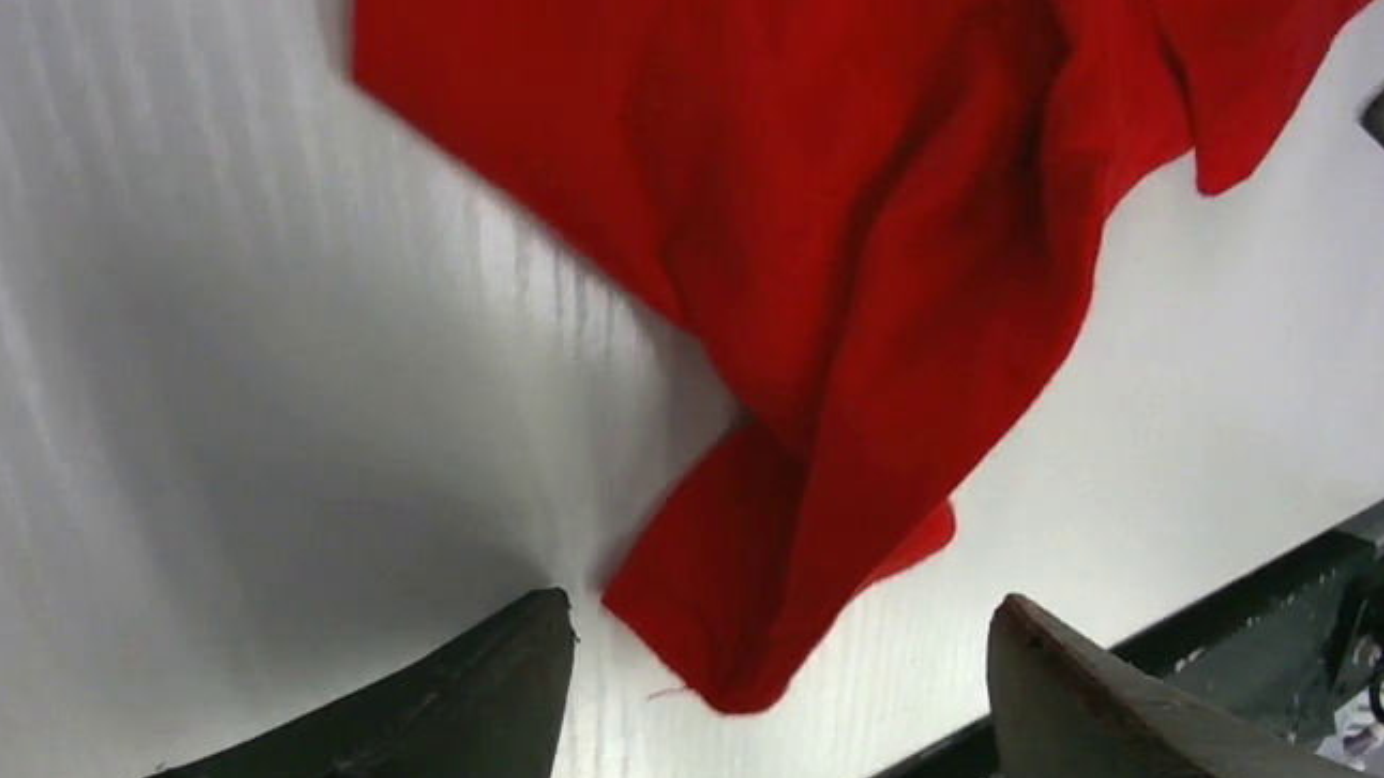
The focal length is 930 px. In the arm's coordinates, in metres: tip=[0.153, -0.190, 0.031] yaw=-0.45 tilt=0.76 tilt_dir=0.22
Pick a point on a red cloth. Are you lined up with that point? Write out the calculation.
Red cloth: pixel (836, 159)
Where the gripper would land if lowered straight down: (735, 594)
Gap right in the image ≈ 0.019 m
Gap up in the image ≈ 0.069 m
Image right, in the arm's axes = (cos(yaw), sin(yaw)) = (cos(-0.45), sin(-0.45)) = (0.900, -0.435)
Image up, in the arm's axes = (-sin(yaw), cos(yaw)) = (0.435, 0.900)
Move = gap right × image right + gap up × image up = 0.019 × (0.900, -0.435) + 0.069 × (0.435, 0.900) = (0.047, 0.054) m
Target = tip + move = (0.153, -0.190) + (0.047, 0.054) = (0.200, -0.136) m
Length of the move = √(0.047² + 0.054²) = 0.072 m
Lined up (within 0.02 m)? 0.072 ≥ 0.02, so no
